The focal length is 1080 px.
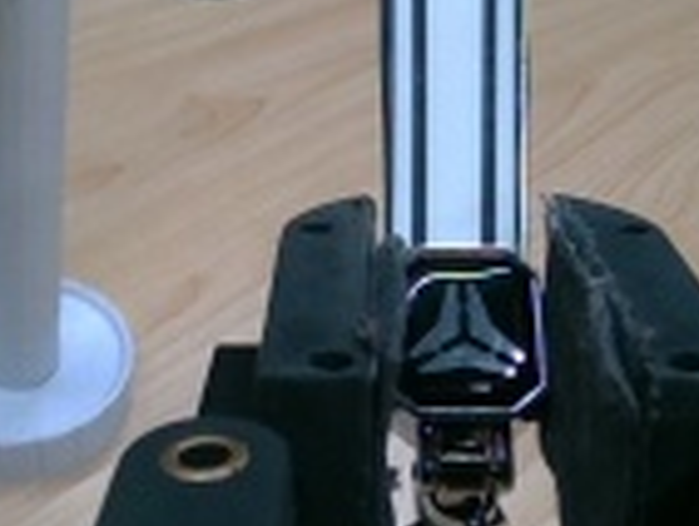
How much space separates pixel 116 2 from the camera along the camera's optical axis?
43.9 cm

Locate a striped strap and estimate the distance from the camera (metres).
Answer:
(448,7), 0.101 metres

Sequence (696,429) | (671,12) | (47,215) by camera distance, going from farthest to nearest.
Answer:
(671,12) → (47,215) → (696,429)

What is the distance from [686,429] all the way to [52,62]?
0.170m

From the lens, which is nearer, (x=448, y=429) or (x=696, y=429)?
(x=696, y=429)

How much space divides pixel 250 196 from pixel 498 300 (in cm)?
26.7

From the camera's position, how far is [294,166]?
380 millimetres

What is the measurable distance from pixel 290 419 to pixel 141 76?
0.342 metres

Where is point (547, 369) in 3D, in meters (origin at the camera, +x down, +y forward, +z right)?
(0.010, 0.099, 0.018)

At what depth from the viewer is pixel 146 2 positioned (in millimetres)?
443

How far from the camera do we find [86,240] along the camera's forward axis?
336 millimetres

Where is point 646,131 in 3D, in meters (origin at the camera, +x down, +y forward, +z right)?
(-0.054, 0.437, 0.122)

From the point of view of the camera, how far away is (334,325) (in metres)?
0.085

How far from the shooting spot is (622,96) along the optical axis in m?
0.455

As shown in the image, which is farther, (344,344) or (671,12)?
(671,12)

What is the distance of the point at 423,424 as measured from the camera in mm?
97

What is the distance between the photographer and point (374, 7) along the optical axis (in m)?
0.472

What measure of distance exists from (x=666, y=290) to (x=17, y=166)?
0.566 ft
